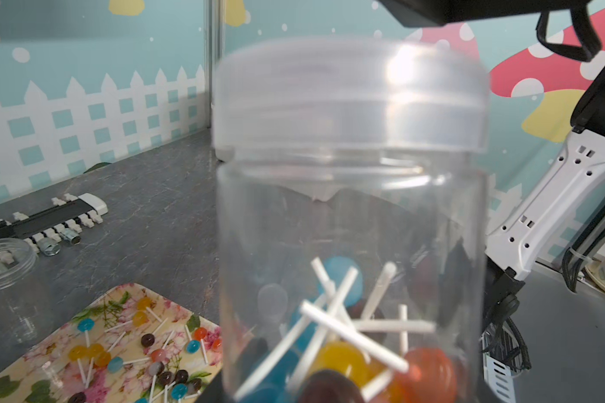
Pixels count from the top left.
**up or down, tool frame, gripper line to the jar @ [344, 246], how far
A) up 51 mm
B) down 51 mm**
A

